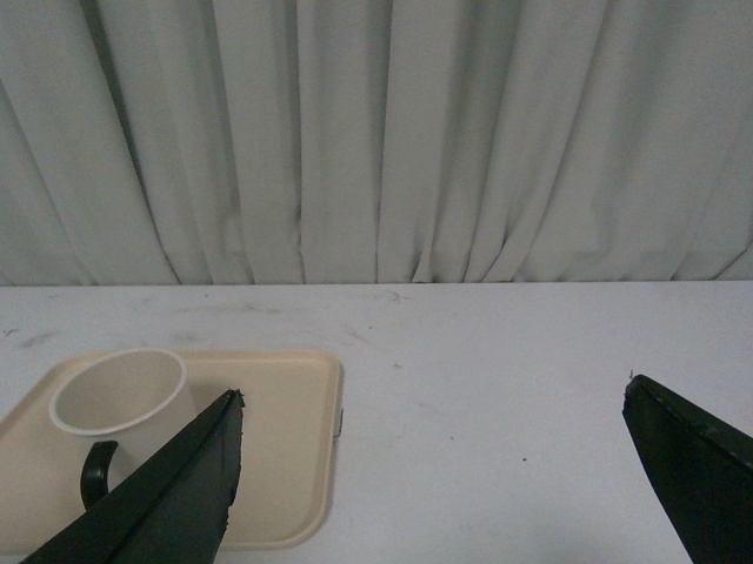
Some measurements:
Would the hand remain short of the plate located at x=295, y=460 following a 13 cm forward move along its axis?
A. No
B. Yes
B
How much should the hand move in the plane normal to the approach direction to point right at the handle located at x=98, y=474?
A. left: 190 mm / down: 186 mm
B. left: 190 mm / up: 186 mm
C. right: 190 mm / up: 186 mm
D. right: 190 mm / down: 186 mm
A
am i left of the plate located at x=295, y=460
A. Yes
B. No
B
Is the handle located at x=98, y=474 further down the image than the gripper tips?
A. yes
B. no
A
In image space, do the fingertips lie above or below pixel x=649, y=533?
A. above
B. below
A
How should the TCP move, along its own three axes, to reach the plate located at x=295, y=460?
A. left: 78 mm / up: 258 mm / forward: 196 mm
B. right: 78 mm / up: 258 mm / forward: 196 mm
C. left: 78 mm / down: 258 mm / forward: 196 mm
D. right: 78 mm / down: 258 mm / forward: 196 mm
C
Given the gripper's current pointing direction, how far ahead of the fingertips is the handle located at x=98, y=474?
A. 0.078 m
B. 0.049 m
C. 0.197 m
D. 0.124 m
D
